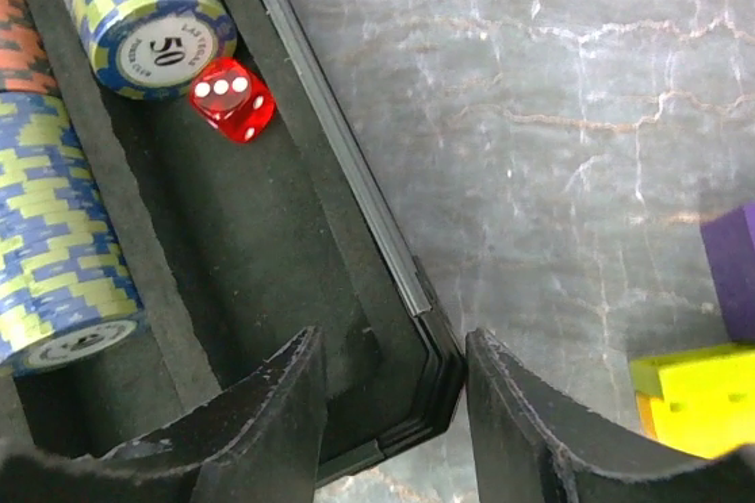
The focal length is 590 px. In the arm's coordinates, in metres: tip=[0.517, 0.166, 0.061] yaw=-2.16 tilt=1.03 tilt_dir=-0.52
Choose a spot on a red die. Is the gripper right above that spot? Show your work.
Red die: at (230, 98)
Spot straight below the gripper: (394, 338)
Gap right in the image: about -0.046 m
Gap up in the image: about 0.068 m
Image right, in the arm's axes = (cos(yaw), sin(yaw)) = (cos(-2.16), sin(-2.16)) = (-0.556, -0.831)
Image up, in the arm's axes = (-sin(yaw), cos(yaw)) = (0.831, -0.556)
Move = gap right * image right + gap up * image up = -0.046 * (-0.556, -0.831) + 0.068 * (0.831, -0.556) = (0.082, 0.000) m
New position = tip + move = (0.517, 0.166) + (0.082, 0.000) = (0.599, 0.166) m
Length of the move = sqrt(0.082^2 + 0.000^2) = 0.082 m
Lined up (within 0.02 m)? 0.082 >= 0.02, so no
